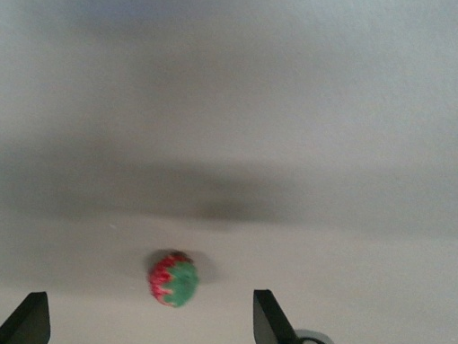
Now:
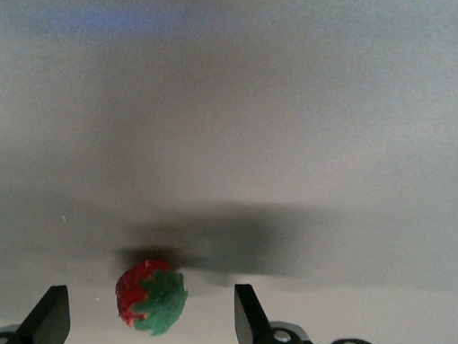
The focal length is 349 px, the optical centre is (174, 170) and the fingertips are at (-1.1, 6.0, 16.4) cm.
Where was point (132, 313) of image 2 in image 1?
[159, 291]
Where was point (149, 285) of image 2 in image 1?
[172, 272]
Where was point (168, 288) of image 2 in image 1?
[187, 274]
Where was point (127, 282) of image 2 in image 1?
[155, 270]
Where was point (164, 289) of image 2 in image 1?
[184, 274]
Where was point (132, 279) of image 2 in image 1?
[159, 268]
